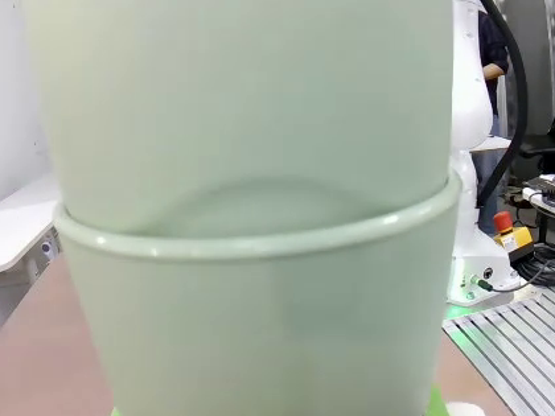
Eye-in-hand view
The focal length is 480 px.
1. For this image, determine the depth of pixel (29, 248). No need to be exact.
Looks like 107 cm.
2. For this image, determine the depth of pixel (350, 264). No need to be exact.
Looks like 7 cm.
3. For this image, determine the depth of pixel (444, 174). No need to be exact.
Looks like 8 cm.
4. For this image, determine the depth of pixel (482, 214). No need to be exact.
Looks like 95 cm.
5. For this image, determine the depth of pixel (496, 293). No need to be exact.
Looks like 81 cm.
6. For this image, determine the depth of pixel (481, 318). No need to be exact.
Looks like 78 cm.
